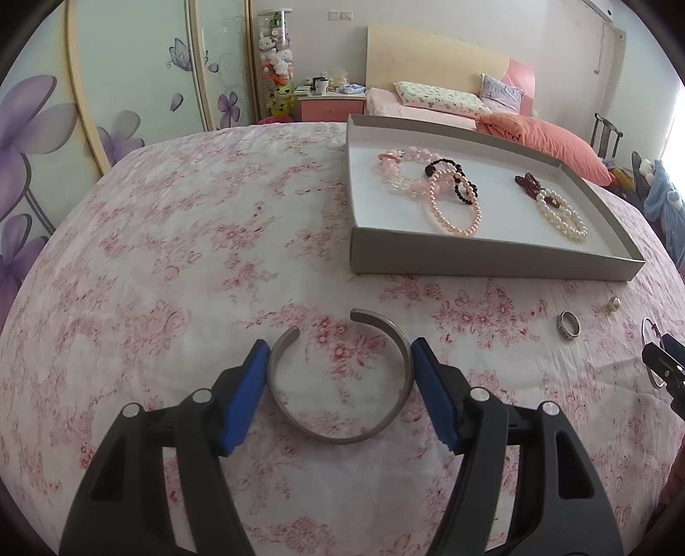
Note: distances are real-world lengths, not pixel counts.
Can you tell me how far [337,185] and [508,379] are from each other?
0.642 ft

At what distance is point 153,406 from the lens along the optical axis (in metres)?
0.100

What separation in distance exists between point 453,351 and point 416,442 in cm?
5.2

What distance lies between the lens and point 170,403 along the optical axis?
4.05 inches

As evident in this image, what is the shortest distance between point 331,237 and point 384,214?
4.6 centimetres

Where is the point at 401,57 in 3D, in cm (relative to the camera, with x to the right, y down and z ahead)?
(45.3, -167.1, 141.1)

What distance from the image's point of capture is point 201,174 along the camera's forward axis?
0.787 feet

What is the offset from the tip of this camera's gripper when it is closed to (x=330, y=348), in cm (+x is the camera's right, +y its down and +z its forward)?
(-0.5, 0.0, -0.2)

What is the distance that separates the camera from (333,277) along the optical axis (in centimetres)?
15.6

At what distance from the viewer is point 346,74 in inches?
63.23

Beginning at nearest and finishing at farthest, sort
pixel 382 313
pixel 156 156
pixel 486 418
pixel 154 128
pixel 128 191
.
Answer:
pixel 486 418 → pixel 382 313 → pixel 128 191 → pixel 156 156 → pixel 154 128

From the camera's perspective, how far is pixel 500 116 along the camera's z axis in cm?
98.4

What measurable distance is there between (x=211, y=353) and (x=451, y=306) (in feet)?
0.447

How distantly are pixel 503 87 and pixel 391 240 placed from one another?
2323mm

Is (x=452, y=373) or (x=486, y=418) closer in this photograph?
(x=486, y=418)

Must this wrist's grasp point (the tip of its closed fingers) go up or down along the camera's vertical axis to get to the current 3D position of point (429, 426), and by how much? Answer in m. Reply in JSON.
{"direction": "down", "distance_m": 0.033}

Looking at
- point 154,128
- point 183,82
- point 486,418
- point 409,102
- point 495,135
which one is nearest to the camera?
point 486,418

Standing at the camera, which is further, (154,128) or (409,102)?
(409,102)

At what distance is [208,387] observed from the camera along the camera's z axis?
11.1 centimetres

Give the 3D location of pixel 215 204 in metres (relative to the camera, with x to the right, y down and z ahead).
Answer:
(-0.109, -0.065, 0.204)

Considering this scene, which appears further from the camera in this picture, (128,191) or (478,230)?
(128,191)

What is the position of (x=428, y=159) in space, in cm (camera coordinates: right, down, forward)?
(9.2, -12.6, 24.6)

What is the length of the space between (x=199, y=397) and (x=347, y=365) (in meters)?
0.072

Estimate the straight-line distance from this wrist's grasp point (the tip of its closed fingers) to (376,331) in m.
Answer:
0.021

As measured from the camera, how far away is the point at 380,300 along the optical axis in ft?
0.480

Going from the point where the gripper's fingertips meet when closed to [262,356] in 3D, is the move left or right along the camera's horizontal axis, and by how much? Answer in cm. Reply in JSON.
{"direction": "left", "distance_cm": 3.5}

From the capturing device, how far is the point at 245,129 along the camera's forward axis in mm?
324
